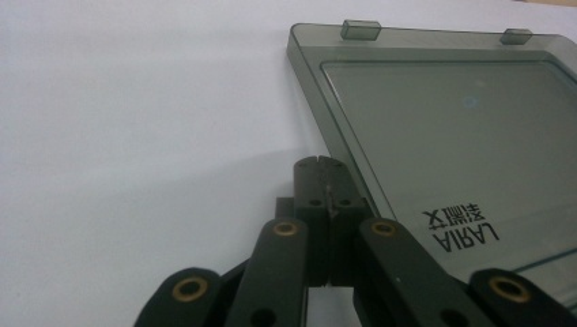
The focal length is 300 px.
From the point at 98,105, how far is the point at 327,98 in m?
0.090

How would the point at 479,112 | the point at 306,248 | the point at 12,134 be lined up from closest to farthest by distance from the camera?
the point at 306,248 < the point at 12,134 < the point at 479,112

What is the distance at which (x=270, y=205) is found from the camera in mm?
108

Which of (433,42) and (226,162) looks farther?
(433,42)

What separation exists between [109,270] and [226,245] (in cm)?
3.5

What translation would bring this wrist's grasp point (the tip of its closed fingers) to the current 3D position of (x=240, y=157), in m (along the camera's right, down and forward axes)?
(-0.028, -0.010, 0.000)

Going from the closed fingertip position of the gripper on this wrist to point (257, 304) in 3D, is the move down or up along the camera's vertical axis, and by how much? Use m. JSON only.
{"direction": "down", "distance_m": 0.016}

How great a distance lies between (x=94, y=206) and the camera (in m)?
0.094

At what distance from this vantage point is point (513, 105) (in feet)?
0.558

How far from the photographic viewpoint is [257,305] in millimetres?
50

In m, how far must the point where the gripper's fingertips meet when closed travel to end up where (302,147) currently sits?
0.017

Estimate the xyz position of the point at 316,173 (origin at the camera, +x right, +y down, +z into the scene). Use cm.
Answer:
(0.9, 0.3, 9.3)

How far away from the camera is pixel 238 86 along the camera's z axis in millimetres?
128

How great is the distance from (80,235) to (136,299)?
0.086ft

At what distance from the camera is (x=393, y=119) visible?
0.461 feet

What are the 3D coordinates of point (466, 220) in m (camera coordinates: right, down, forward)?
(0.066, 0.021, 0.110)

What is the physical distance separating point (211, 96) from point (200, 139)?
0.069ft

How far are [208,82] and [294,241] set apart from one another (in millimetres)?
85

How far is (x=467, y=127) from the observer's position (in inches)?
5.84

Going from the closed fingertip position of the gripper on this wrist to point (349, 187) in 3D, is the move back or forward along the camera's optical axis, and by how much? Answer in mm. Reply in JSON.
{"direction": "back", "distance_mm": 29}

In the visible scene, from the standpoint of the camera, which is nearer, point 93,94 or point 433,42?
point 93,94

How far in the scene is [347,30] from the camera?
0.489 ft

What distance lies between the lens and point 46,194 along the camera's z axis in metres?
0.092

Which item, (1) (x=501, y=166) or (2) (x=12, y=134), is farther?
(1) (x=501, y=166)

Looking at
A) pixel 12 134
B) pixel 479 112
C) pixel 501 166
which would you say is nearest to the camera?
pixel 12 134

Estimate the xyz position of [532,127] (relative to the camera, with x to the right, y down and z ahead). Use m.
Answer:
(0.138, -0.020, 0.165)

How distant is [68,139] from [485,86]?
0.207 m
